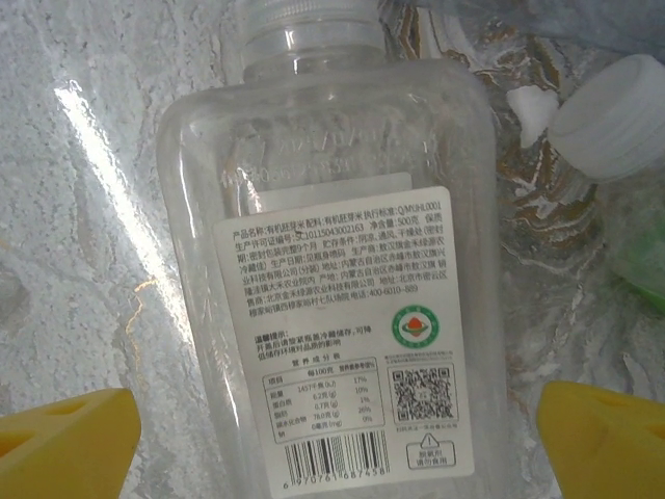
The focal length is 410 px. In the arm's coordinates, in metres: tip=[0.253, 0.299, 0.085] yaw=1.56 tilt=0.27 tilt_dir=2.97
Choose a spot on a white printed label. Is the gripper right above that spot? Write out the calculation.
White printed label: at (372, 425)
Spot straight below the gripper: (329, 310)
Gap right in the picture ≈ 0.010 m
Gap up in the picture ≈ -0.019 m
Picture right, in the arm's axes = (cos(yaw), sin(yaw)) = (cos(1.56), sin(1.56)) = (0.011, 1.000)
Picture up, in the arm's axes = (-sin(yaw), cos(yaw)) = (-1.000, 0.011)
Move = gap right × picture right + gap up × picture up = 0.010 × (0.011, 1.000) + (-0.019) × (-1.000, 0.011) = (0.019, 0.010) m
New position = tip + move = (0.253, 0.299) + (0.019, 0.010) = (0.272, 0.309) m
Distance to move = √(0.019² + 0.010²) = 0.021 m
Lined up (within 0.02 m)? 0.021 ≥ 0.02, so no
